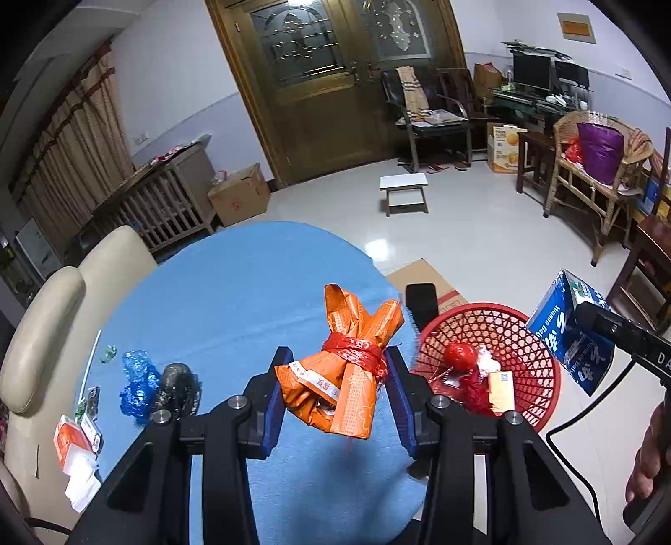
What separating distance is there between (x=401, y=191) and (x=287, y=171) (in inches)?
54.98

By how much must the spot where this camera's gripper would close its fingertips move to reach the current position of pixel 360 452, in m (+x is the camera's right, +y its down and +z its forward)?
(0.028, 0.141, 0.104)

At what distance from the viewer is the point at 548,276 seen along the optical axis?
953 millimetres

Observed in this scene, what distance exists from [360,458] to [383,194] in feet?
6.22

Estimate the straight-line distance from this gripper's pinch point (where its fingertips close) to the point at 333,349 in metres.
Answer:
0.02

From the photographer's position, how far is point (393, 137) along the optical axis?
7.433ft

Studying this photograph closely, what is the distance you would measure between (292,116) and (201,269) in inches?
83.98

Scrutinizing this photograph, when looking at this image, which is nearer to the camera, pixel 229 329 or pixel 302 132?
pixel 229 329

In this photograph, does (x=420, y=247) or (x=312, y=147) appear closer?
(x=420, y=247)

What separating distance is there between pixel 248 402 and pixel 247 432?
0.035 feet

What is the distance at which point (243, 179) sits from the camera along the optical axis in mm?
1963

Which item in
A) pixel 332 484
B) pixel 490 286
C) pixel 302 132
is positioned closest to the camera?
pixel 332 484

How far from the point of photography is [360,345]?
0.11m

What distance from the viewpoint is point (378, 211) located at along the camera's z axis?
1.71 m

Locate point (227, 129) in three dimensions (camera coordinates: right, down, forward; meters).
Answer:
(-1.029, -1.518, 1.974)

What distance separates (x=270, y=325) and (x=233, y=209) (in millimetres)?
2034

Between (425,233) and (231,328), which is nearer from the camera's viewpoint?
(231,328)

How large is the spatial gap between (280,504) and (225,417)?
0.25 metres

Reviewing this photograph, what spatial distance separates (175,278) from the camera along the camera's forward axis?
0.61 metres

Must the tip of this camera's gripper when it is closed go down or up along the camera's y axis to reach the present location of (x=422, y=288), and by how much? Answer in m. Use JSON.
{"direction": "up", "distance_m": 0.034}

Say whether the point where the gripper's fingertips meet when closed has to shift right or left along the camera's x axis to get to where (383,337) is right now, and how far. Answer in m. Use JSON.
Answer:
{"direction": "right", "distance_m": 0.023}

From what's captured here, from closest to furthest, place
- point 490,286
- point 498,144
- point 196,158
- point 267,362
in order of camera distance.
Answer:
point 267,362 → point 490,286 → point 498,144 → point 196,158

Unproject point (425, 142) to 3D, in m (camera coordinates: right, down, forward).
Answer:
(0.921, -1.478, 2.204)

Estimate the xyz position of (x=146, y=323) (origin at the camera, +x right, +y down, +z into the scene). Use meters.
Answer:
(-0.460, 0.087, 0.505)

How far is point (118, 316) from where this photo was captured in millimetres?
578

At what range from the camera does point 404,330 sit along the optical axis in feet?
1.11

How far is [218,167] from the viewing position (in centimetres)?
222.8
